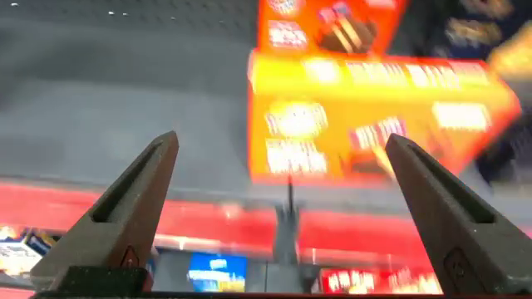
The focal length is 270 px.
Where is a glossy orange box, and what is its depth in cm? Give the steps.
Pixel: (344, 27)
Edges: (259, 27), (396, 27)
Size in pixels = 396 − 259 = 137 px
Actual size ≈ 18.3 cm
Distance = focal length × actual size / size in pixels = 270 × 18.3 / 137 = 36.1 cm
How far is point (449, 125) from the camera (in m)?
0.192
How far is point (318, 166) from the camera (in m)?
0.232
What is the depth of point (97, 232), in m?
0.072
